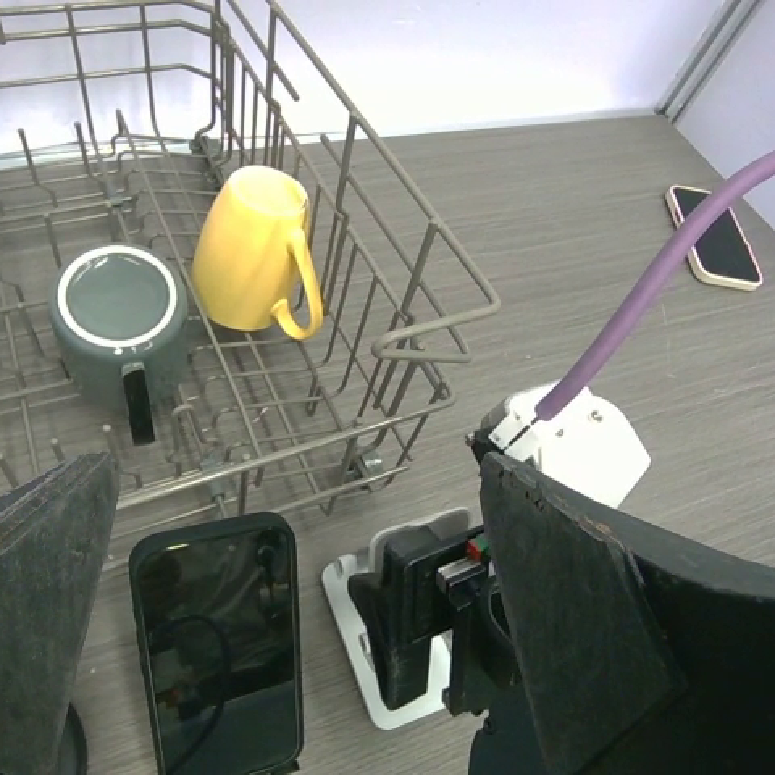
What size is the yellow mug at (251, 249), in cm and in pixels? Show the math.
Actual size ≈ 11.8 cm
Opposite edges: (240, 168), (262, 328)
Apparent size = sqrt((262 - 240)^2 + (328 - 168)^2) = 162 px
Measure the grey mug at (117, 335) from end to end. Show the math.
Actual size ≈ 10.9 cm
Opposite edges: (117, 246), (117, 410)
Apparent size = 410 - 246 = 164 px
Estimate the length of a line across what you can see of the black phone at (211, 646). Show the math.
Actual size ≈ 7.4 cm
Opposite edges: (141, 651), (297, 641)
Apparent size = sqrt((297 - 141)^2 + (651 - 641)^2) = 156 px
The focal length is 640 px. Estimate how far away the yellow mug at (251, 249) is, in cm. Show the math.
Distance from the camera = focal length * actual size / apparent size = 640 * 11.8 / 162 = 46.6 cm
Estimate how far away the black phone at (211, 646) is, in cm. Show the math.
Distance from the camera = focal length * actual size / apparent size = 640 * 7.4 / 156 = 30.4 cm
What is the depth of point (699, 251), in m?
0.692
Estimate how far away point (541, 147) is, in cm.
77.3
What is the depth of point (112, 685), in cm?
38.8
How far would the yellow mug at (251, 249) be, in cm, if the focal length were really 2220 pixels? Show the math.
Distance from the camera = focal length * actual size / apparent size = 2220 * 11.8 / 162 = 161.7 cm
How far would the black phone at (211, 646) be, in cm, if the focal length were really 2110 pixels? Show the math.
Distance from the camera = focal length * actual size / apparent size = 2110 * 7.4 / 156 = 100.1 cm
